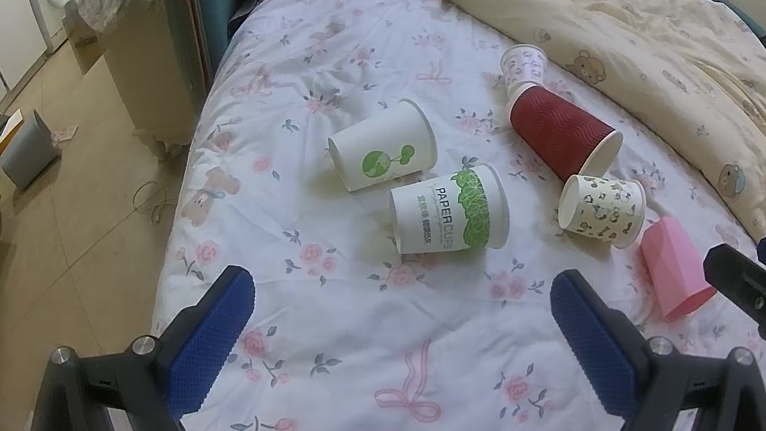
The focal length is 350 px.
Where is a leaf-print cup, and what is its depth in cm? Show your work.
Pixel: (394, 143)
Opposite edges: (334, 165), (431, 128)
Apparent size = √((431 − 334)² + (165 − 128)²) = 104 px
Physical size ≈ 8.9 cm
Depth = focal length × physical size / apparent size = 350 × 8.9 / 104 = 30.0 cm
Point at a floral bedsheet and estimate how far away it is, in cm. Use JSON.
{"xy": [426, 383], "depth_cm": 21.6}
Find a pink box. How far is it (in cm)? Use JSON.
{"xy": [668, 250], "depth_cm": 26.4}
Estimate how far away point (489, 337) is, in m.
0.245
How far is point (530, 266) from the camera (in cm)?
28.9
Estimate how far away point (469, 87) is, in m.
0.461
